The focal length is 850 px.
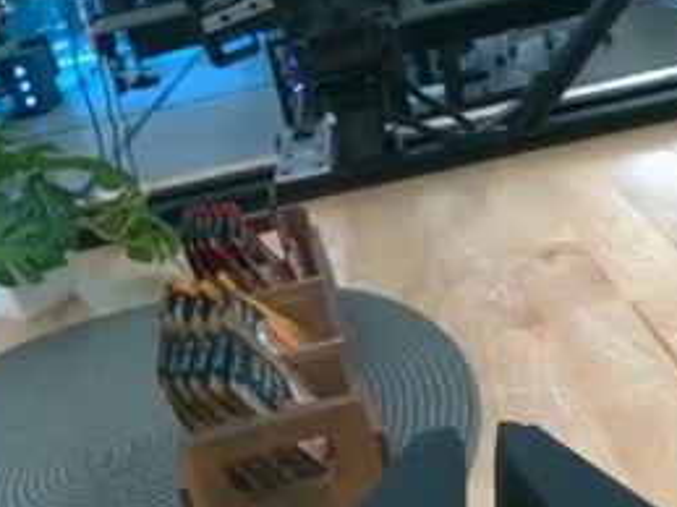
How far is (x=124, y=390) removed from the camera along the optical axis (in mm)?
498

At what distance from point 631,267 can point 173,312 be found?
27.7 cm

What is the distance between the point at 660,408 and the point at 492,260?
19.9 centimetres

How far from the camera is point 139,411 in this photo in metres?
0.473

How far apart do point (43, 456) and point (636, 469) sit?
30.2cm

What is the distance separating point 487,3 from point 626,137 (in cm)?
53.8

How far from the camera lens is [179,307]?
0.362m

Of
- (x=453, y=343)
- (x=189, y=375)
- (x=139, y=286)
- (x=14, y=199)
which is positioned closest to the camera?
(x=189, y=375)

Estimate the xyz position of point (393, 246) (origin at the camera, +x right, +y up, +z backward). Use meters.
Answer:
(0.040, 0.004, -0.609)

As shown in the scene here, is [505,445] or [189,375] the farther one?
[189,375]

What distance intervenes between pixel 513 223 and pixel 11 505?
0.364 m

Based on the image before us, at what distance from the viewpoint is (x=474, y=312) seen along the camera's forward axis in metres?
0.487

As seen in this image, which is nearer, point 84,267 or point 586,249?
point 586,249

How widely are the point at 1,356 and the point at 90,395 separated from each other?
0.400 feet

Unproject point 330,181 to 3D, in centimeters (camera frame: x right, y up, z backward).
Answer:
(-0.5, 6.2, -74.7)

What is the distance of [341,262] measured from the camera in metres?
0.605

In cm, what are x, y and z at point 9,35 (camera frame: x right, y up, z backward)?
(-156.1, 103.4, -418.0)

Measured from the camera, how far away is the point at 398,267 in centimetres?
57.2

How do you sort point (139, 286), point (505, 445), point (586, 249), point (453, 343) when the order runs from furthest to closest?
point (139, 286)
point (586, 249)
point (453, 343)
point (505, 445)

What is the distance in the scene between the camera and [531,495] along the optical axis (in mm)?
83

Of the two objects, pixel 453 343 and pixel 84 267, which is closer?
pixel 453 343

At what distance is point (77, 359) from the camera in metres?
0.556

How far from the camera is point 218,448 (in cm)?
31.1
